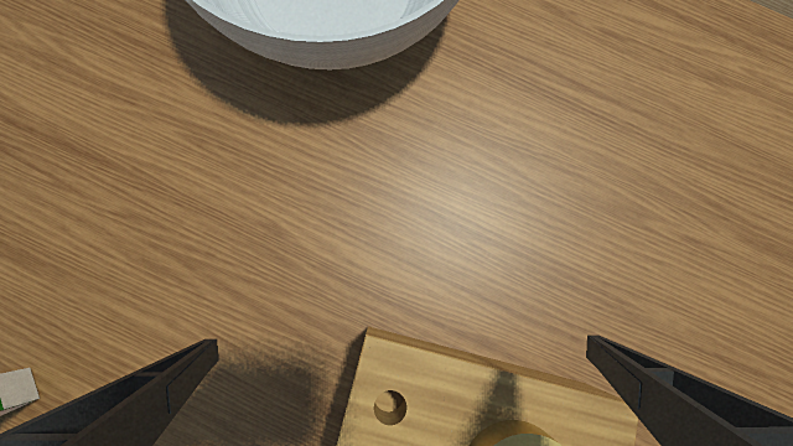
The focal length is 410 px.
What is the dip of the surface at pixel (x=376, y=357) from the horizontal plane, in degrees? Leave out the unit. 0
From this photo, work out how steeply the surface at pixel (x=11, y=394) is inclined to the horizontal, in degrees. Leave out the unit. 90
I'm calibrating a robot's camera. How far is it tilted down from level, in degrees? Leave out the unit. 80
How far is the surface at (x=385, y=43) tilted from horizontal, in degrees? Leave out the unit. 84
